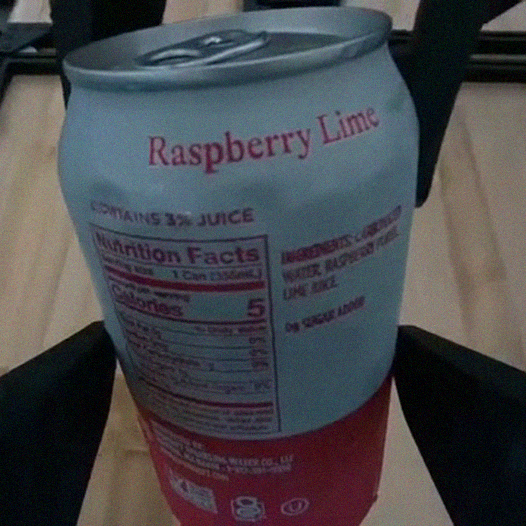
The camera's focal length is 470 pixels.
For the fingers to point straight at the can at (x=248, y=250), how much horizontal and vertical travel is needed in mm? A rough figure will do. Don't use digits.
Left six millimetres; up thirty-six millimetres

